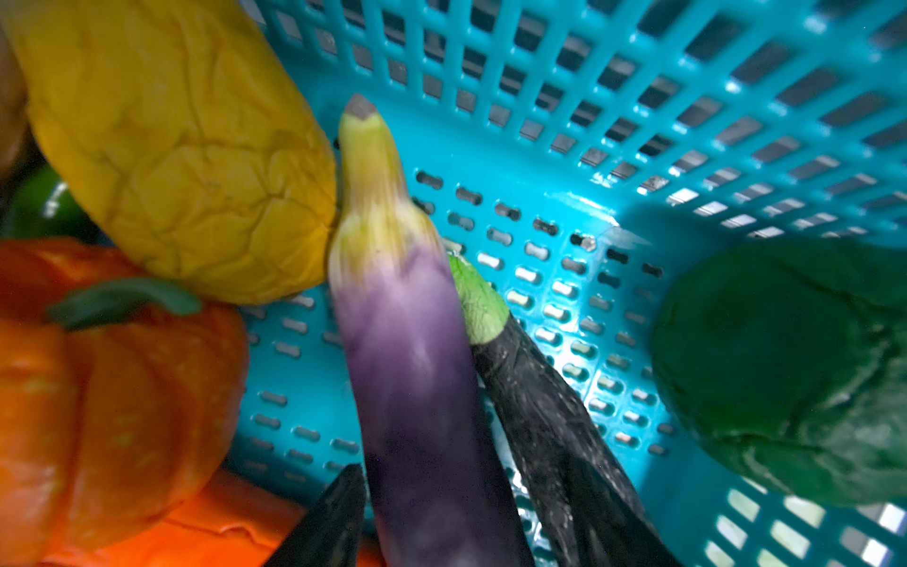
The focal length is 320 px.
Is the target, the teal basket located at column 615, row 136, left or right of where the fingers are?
right
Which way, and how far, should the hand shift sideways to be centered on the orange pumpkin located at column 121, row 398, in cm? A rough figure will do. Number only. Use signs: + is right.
-6
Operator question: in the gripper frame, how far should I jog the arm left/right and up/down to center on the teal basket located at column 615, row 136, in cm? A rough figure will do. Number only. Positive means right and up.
4, 8
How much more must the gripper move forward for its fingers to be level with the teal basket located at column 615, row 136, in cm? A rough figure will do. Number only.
3
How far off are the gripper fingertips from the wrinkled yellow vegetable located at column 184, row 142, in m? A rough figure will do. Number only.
0.10
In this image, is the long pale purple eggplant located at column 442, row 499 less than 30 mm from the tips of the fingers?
Yes
